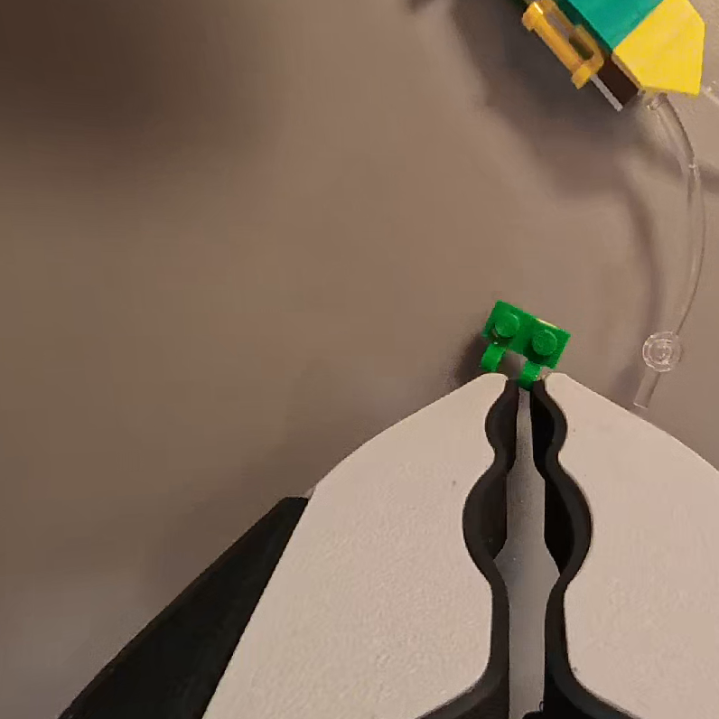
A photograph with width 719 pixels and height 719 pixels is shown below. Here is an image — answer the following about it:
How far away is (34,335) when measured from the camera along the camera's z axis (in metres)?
0.160

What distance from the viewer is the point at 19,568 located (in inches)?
6.37

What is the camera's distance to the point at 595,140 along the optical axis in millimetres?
148

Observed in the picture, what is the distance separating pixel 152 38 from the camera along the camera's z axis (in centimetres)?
15.7

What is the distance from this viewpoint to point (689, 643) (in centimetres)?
6.6

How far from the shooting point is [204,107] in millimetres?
156

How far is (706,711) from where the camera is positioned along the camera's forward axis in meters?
0.059

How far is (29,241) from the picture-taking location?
0.160m
